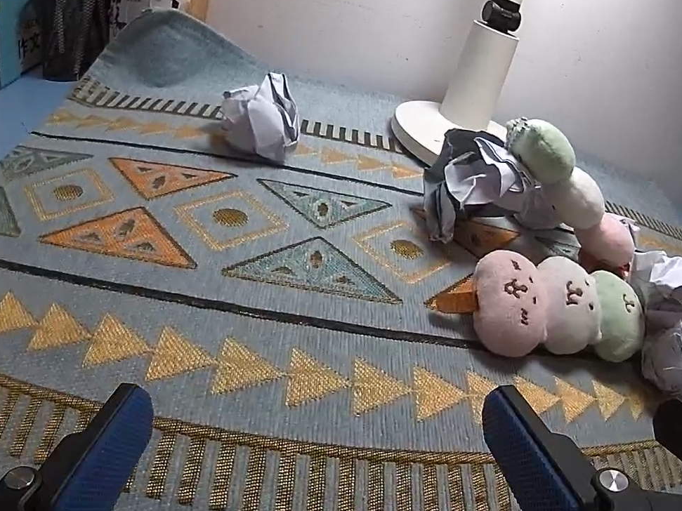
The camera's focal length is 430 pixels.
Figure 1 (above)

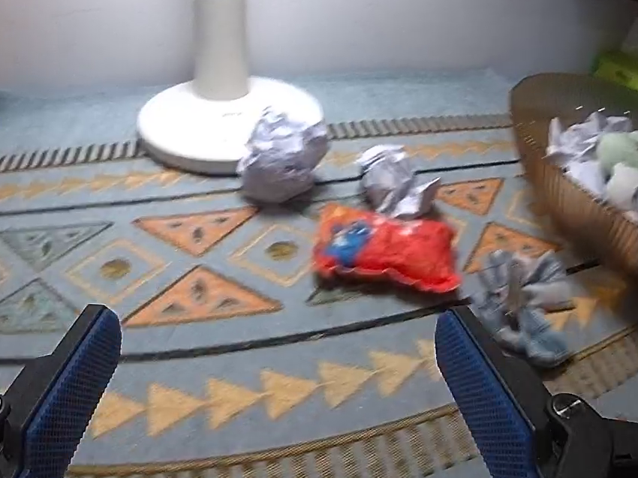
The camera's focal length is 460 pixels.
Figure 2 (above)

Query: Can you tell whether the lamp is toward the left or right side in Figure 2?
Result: left
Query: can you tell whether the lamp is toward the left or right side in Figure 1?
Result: right
